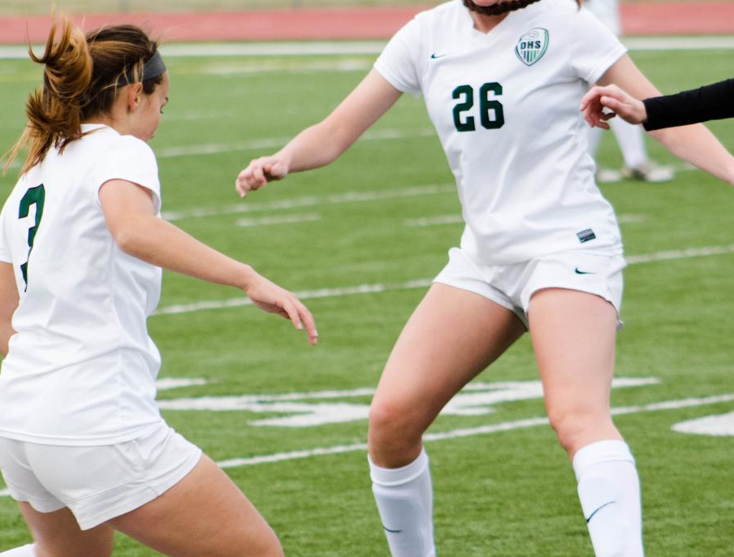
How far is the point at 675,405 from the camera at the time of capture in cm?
1622

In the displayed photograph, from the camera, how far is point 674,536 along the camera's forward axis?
12403mm

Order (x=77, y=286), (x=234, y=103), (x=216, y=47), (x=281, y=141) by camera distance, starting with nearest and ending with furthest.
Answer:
(x=77, y=286) < (x=281, y=141) < (x=234, y=103) < (x=216, y=47)

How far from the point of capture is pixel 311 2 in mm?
73837

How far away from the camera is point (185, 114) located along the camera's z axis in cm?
4126

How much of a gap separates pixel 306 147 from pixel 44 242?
10.1 ft

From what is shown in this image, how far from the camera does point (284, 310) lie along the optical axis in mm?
7959

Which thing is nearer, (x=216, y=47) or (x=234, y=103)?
(x=234, y=103)

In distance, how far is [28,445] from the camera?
26.0 ft

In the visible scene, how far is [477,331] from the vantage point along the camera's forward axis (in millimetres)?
10620

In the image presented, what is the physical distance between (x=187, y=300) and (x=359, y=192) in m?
7.67

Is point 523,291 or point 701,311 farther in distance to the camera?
point 701,311

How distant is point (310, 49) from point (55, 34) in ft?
164

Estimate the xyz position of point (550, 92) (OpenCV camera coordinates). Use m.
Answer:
(0.54, -0.54, 10.76)

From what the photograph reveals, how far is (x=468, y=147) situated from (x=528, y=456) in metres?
4.11

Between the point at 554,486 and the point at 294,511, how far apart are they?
1.16m

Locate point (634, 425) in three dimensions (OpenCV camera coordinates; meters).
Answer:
(1.13, 0.62, 15.51)

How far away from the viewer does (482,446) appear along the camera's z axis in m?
15.1

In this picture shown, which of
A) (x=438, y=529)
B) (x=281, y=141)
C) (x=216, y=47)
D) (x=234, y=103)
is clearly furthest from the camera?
(x=216, y=47)

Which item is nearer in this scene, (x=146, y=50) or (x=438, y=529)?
(x=146, y=50)

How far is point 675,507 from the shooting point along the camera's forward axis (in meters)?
13.1

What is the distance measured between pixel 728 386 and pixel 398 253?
7326mm

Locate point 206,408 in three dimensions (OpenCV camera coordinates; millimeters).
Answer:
(-716, 582, 16487)
